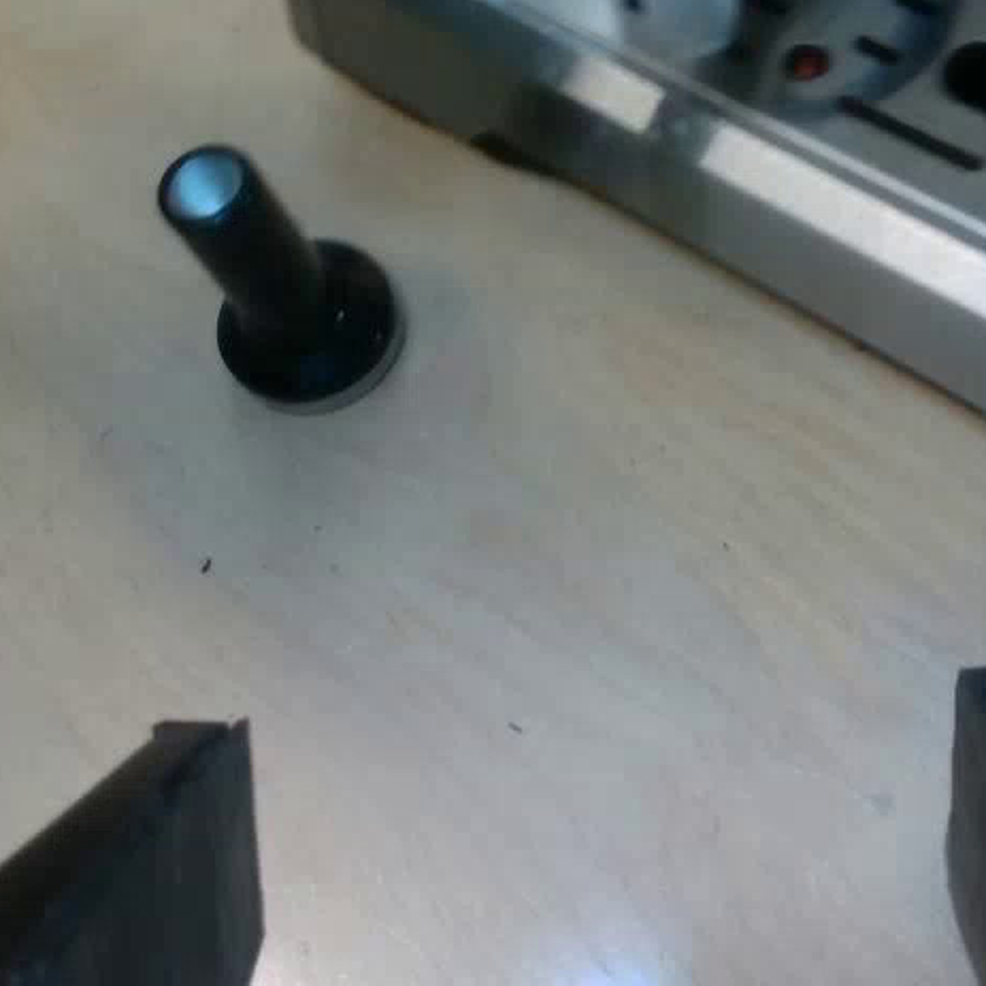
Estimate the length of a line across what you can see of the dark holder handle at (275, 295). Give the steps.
True size ≈ 7.3 cm
Edges: (158, 199), (377, 379)
Apparent size = √((377 - 158)² + (379 - 199)²) = 283 px
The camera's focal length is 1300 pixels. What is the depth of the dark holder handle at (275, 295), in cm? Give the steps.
Depth = focal length · true size / apparent size = 1300 · 7.3 / 283 = 33.5 cm
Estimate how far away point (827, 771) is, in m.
0.290
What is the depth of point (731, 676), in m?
0.302
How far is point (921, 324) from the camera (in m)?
0.289
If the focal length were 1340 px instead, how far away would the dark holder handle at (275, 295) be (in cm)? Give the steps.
Depth = focal length · true size / apparent size = 1340 · 7.3 / 283 = 34.6 cm
